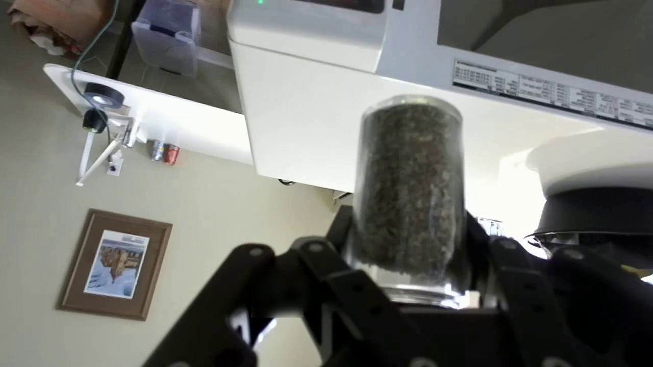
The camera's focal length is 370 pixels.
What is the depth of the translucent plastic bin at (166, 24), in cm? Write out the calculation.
Real span ≈ 35.7 cm
Edge pixels: (134, 34), (198, 39)
Span in pixels = √((198 - 134)² + (39 - 34)²) = 64 px
Distance from the camera = focal length · real span / span in pixels = 370 · 35.7 / 64 = 206.4 cm
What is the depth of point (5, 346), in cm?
211.5
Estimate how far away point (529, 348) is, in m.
0.07
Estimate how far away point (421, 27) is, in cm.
27.8
